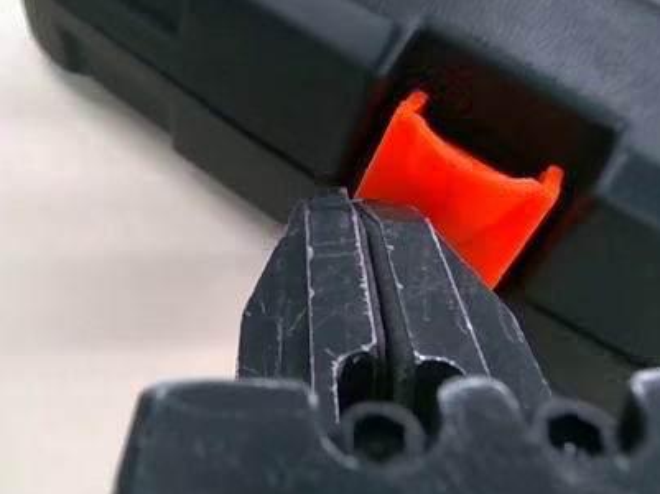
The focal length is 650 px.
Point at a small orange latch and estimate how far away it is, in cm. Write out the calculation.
Pixel: (488, 213)
Endpoints: (386, 133), (533, 233)
Span in the image = √((533 - 386)² + (233 - 133)²) = 178 px
Physical span ≈ 2.6 cm
Distance = focal length · physical span / span in the image = 650 · 2.6 / 178 = 9.5 cm
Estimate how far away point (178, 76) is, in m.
0.131
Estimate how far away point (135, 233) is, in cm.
13.9
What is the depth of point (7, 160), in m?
0.144
